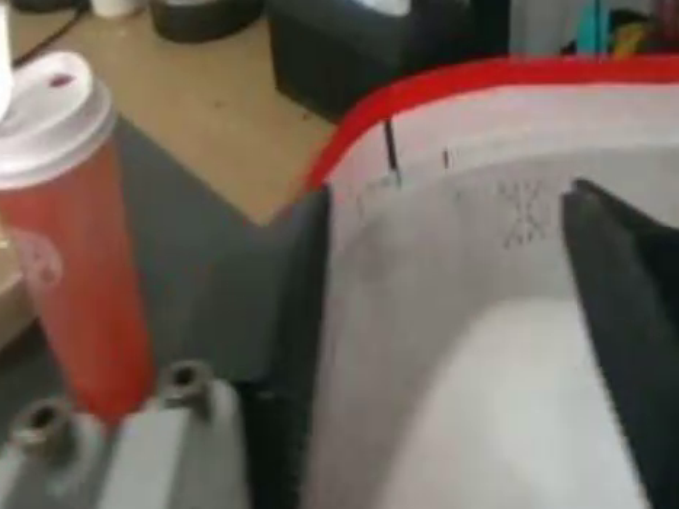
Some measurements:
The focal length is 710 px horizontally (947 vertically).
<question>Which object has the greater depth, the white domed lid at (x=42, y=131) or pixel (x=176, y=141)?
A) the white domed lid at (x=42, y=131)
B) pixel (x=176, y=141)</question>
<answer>B)</answer>
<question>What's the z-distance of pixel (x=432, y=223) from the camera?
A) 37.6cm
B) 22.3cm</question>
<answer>B)</answer>
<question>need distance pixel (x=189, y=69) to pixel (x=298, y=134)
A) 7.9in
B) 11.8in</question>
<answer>A)</answer>
